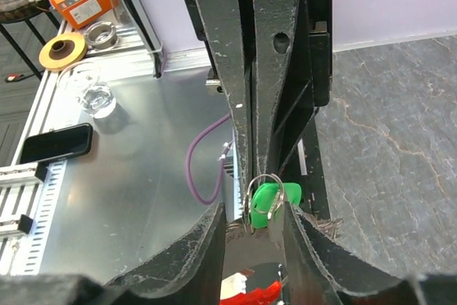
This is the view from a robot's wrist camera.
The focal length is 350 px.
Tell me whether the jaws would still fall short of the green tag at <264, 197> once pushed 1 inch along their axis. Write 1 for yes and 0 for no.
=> 0
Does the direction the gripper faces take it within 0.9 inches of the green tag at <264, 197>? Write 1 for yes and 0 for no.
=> 1
